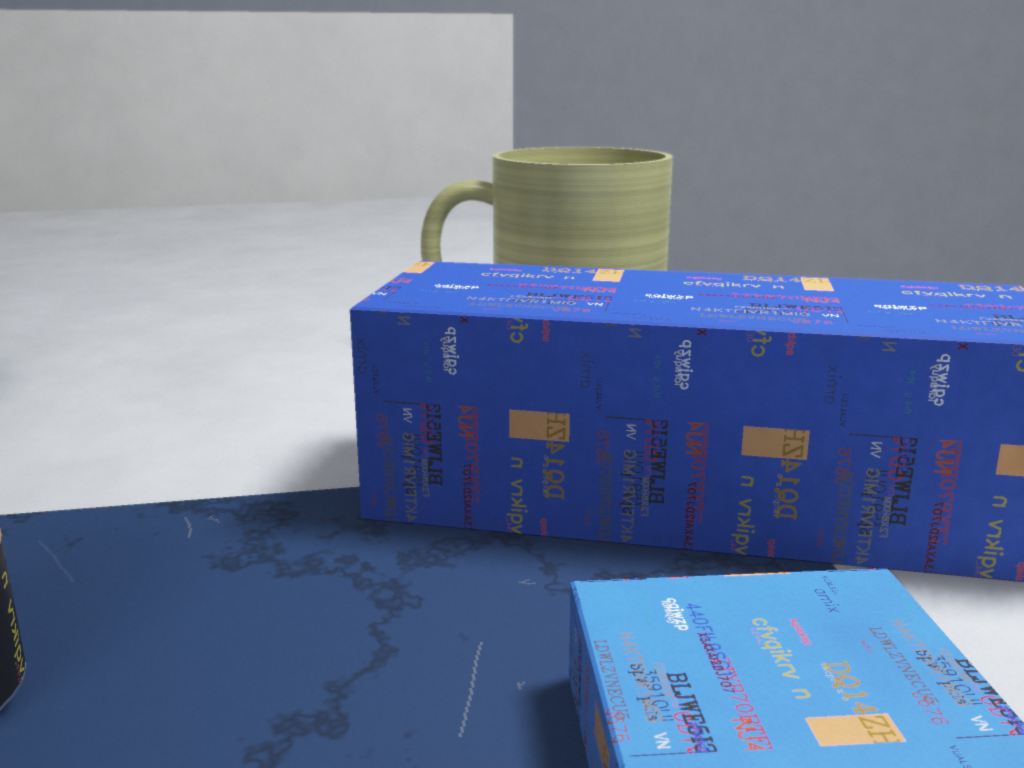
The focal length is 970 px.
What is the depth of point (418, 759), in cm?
21.1
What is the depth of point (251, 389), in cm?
44.4
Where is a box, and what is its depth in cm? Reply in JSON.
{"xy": [699, 412], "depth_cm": 28.4}
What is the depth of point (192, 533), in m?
0.311
